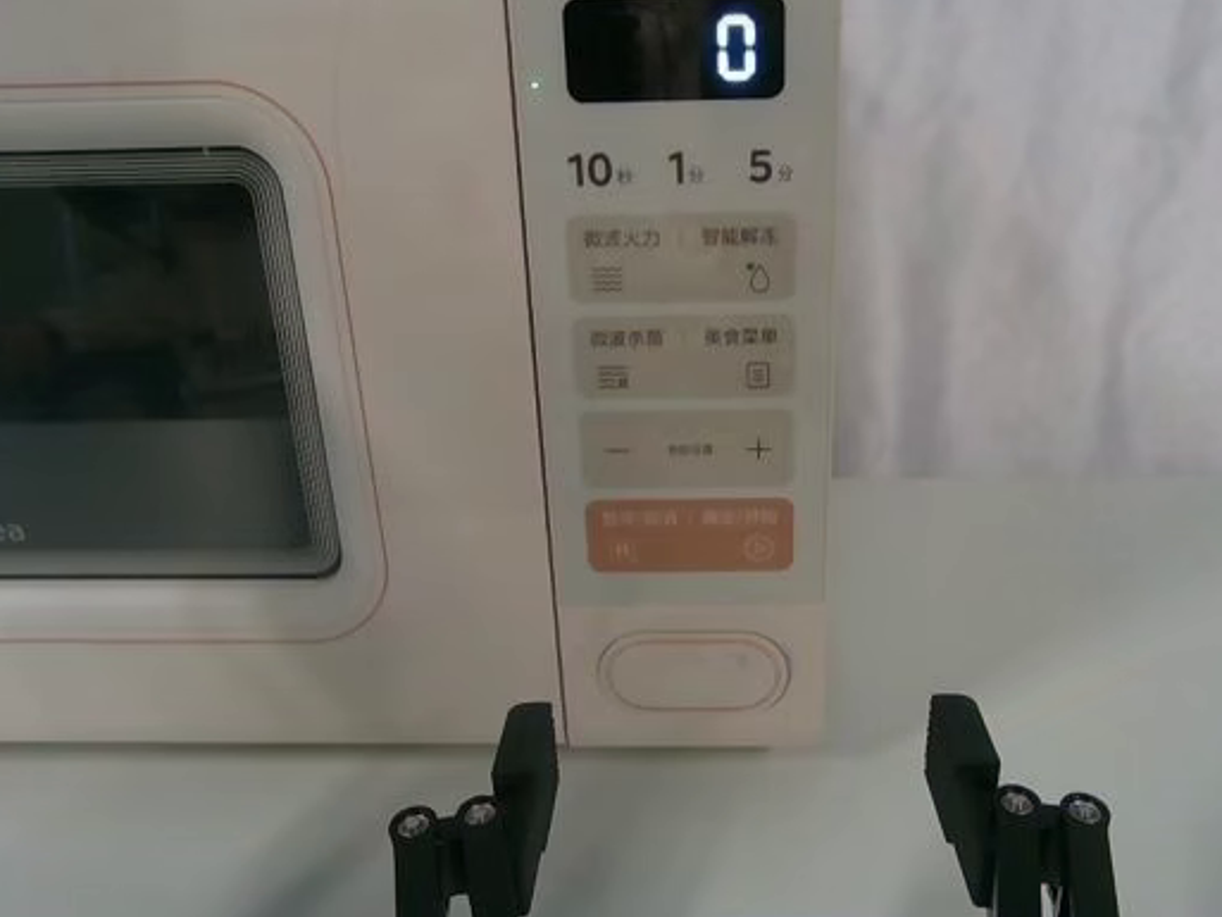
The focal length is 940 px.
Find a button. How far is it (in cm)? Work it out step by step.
Location: (699, 677)
Opposite edges: (599, 671), (789, 671)
Size in the image = 789 − 599 = 190 px
Real size ≈ 5.8 cm
Depth = focal length × real size ÷ size in the image = 940 × 5.8 ÷ 190 = 28.7 cm
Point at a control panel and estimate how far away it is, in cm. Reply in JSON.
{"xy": [672, 313], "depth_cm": 24.4}
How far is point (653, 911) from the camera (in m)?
0.253
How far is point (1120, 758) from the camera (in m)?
0.307
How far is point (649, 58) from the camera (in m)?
0.223
